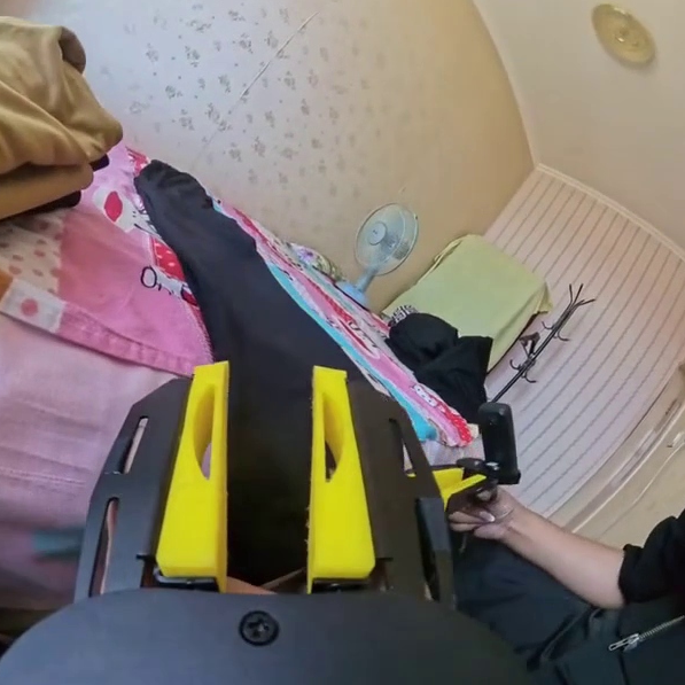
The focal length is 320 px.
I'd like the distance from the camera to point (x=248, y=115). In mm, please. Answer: Around 1484 millimetres
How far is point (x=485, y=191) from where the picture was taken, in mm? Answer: Around 2868 millimetres
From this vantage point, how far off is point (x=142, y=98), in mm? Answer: Around 1123 millimetres
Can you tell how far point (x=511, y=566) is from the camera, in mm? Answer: Around 435 millimetres
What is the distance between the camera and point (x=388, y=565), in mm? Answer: Around 60 millimetres
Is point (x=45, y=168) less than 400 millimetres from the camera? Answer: Yes
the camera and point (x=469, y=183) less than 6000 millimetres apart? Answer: Yes
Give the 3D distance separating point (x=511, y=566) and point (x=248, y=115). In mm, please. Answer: Around 2069 millimetres
